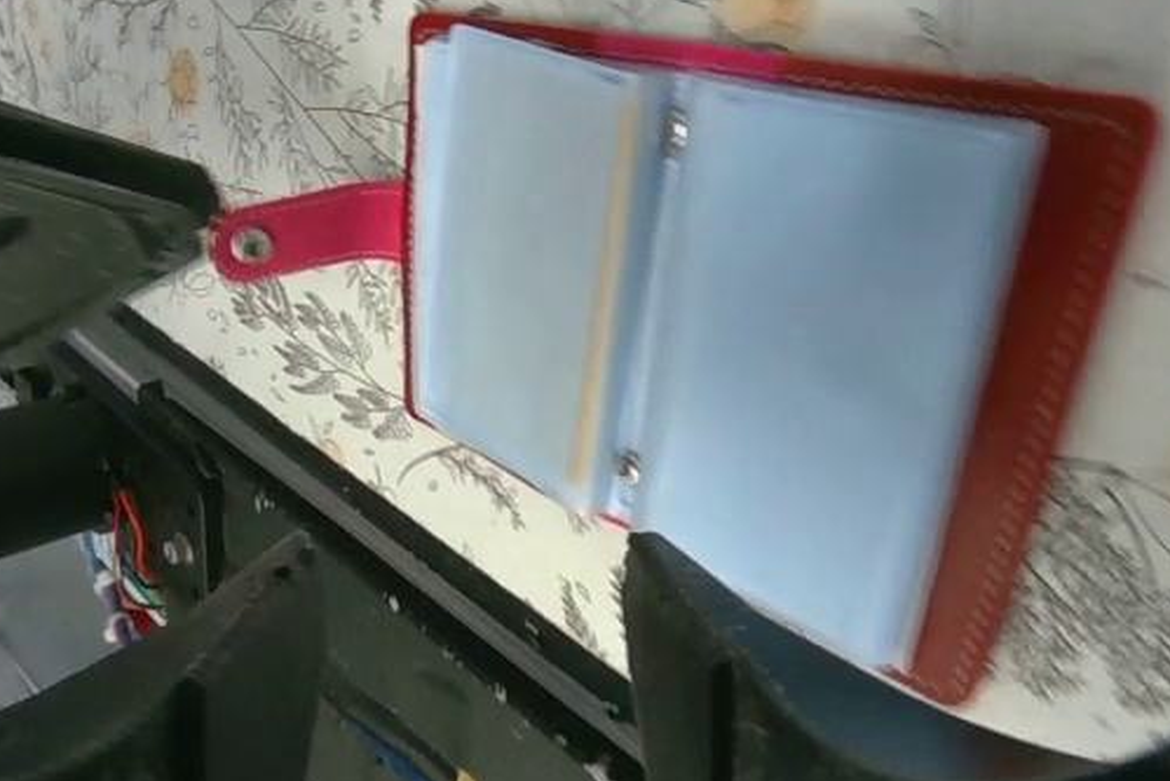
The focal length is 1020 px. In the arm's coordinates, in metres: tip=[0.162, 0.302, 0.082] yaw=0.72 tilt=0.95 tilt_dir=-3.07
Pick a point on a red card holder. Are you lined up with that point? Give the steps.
Red card holder: pixel (280, 238)
Where the gripper would land if it went straight down: (746, 442)
Error right in the image ≈ -0.122 m
Error up in the image ≈ 0.026 m
Image right, in the arm's axes = (cos(yaw), sin(yaw)) = (cos(0.72), sin(0.72)) = (0.752, 0.659)
Image up, in the arm's axes = (-sin(yaw), cos(yaw)) = (-0.659, 0.752)
Move = error right * image right + error up * image up = -0.122 * (0.752, 0.659) + 0.026 * (-0.659, 0.752) = (-0.109, -0.061) m
Target = tip + move = (0.162, 0.302) + (-0.109, -0.061) = (0.053, 0.241) m
Distance to move = sqrt((-0.109)^2 + (-0.061)^2) = 0.125 m
Lined up (within 0.02 m)? 0.125 >= 0.02, so no
